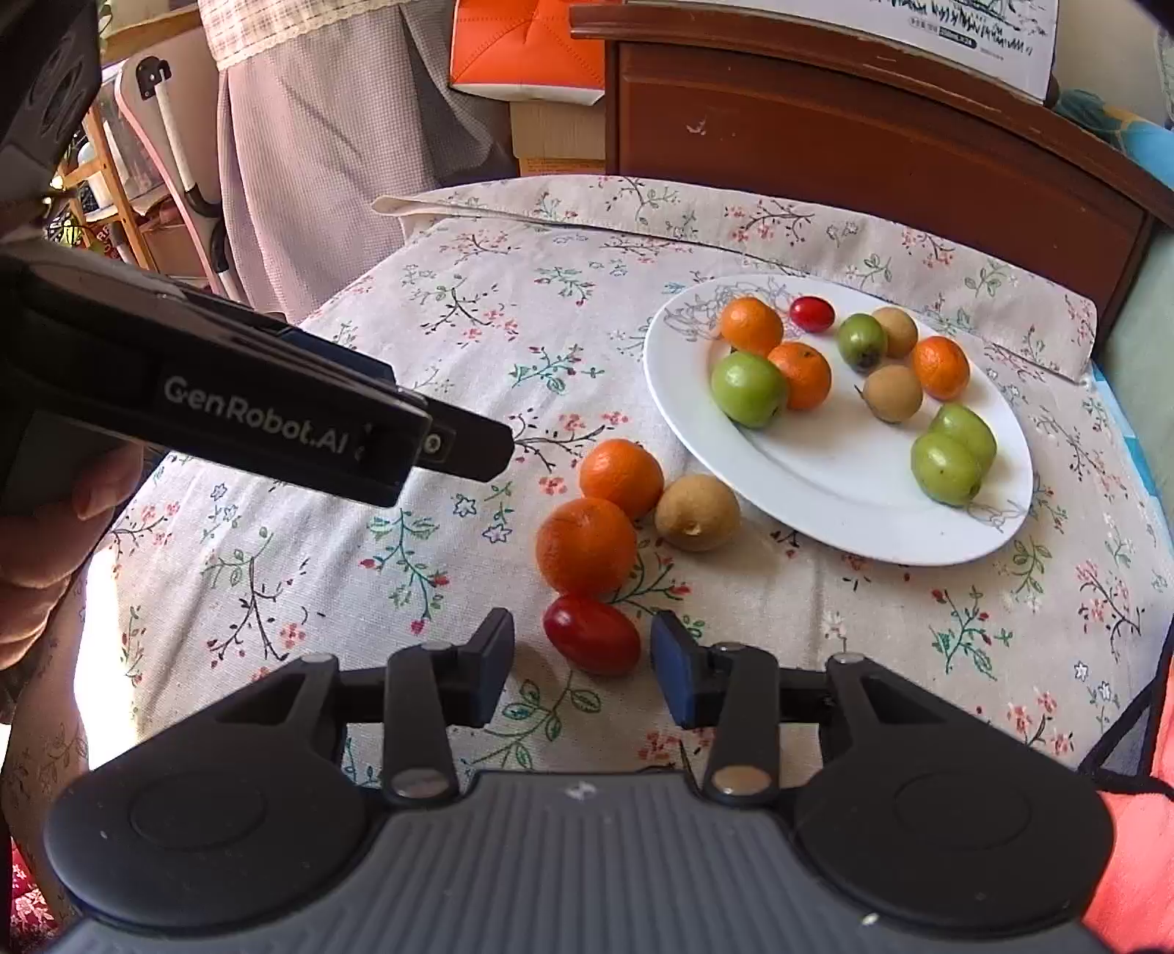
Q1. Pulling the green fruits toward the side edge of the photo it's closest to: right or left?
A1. Right

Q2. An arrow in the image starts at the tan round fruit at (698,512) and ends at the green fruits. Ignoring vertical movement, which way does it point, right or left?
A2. Right

